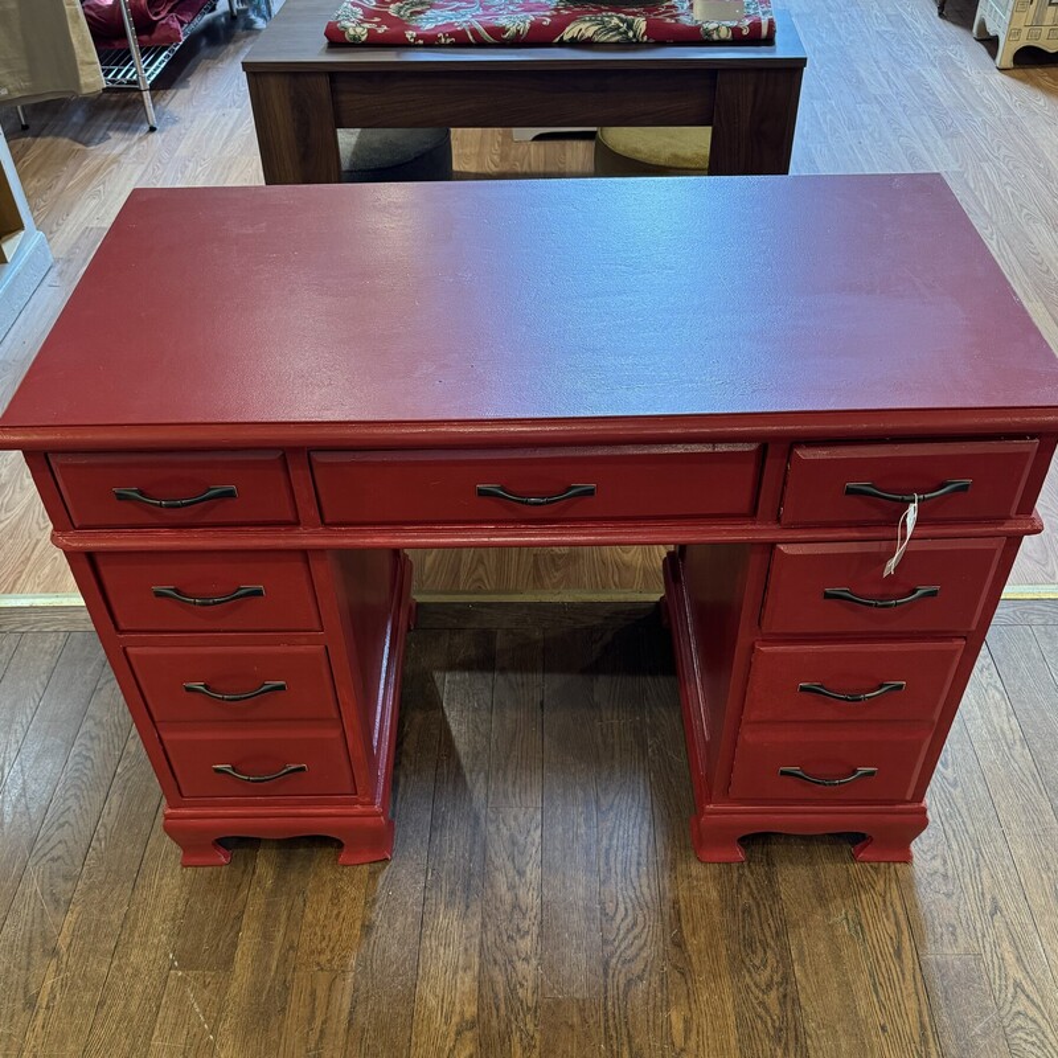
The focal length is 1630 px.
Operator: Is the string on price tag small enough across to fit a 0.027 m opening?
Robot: Yes.
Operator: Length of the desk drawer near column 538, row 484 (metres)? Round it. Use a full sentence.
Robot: Judging from the image, the desk drawer near column 538, row 484 is about 0.5 m long.
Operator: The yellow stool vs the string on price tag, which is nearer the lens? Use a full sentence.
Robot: Of the yellow stool and the string on price tag, the shallower in depth is the string on price tag.
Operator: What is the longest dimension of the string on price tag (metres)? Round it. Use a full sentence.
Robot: The maximum extent of the string on price tag is roughly 0.1 m.
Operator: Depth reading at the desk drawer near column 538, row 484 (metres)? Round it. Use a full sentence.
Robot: In this image, the depth of the desk drawer near column 538, row 484 is roughly 1.7 m.
